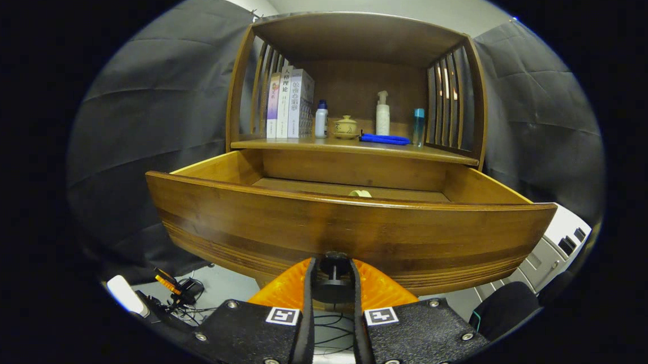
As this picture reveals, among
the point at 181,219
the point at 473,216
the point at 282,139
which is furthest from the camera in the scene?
the point at 282,139

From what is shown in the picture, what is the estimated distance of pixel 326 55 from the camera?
1.707ft

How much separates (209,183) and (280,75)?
0.479 m

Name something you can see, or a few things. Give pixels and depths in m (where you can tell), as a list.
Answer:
- wide brown wooden drawer (350, 228): 0.141 m
- blue cap (322, 104): 0.520 m
- slim teal bottle (419, 126): 0.507 m
- small tan lidded ceramic pot (345, 127): 0.524 m
- small dark round knob (333, 272)
- white pump bottle (382, 113): 0.525 m

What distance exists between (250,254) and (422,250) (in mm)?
165

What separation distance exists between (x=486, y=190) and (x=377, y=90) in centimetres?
53.8

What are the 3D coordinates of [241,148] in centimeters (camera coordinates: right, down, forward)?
(-18.6, -8.5, 38.1)

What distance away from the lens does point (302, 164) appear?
452 mm

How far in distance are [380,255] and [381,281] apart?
1.76 inches

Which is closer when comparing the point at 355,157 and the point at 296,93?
the point at 355,157

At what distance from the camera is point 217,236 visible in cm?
16.9

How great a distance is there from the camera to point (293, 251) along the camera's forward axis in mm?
156

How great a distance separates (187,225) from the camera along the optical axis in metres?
0.177

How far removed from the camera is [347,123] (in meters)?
0.518

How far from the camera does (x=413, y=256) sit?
0.139 metres

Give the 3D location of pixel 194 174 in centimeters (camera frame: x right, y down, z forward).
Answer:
(-21.4, -1.5, 25.1)

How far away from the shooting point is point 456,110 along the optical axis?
36.8 centimetres

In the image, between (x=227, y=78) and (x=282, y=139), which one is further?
(x=227, y=78)
